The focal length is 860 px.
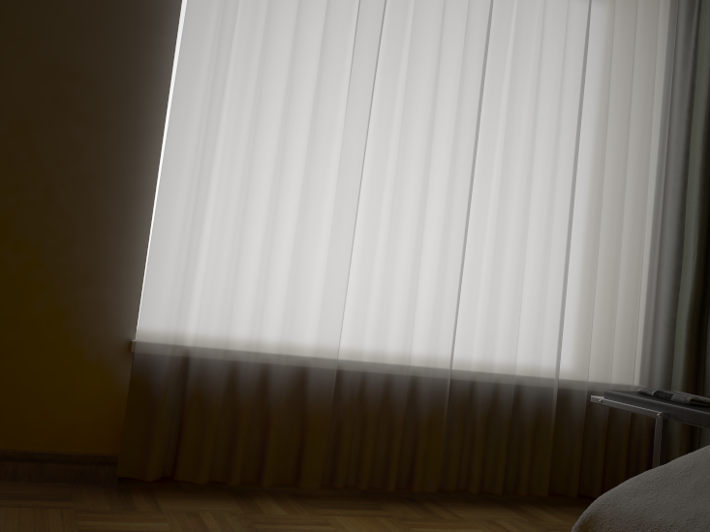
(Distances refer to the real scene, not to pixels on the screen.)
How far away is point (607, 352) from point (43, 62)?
238cm

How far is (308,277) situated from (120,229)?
0.67 m

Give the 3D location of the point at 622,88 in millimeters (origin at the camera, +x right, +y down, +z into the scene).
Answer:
(1098, -729, 3511)

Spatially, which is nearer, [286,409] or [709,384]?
[286,409]

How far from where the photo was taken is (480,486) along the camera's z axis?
10.8ft

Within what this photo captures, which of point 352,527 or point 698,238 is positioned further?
point 698,238

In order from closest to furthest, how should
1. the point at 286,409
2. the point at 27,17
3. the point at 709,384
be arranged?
1. the point at 27,17
2. the point at 286,409
3. the point at 709,384

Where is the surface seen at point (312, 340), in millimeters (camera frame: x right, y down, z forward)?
(-152, 262, 3057)

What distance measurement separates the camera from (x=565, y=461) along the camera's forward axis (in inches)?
136

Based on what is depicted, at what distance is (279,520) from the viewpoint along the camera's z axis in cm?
272

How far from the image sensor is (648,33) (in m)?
3.56

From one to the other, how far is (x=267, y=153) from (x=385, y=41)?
0.62m

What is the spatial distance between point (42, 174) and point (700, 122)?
2.57 m

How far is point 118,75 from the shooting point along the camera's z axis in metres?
2.85

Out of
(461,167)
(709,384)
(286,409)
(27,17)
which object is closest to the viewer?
(27,17)

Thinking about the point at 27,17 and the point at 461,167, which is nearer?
the point at 27,17

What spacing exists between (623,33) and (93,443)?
8.51 ft

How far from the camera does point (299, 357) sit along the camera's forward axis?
120 inches

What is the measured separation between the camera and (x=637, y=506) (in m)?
1.85

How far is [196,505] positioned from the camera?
109 inches

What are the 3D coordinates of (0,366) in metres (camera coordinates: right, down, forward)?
(-1.14, 0.32, 2.74)

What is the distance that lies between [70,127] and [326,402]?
50.6 inches

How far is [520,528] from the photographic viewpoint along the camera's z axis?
9.86 feet
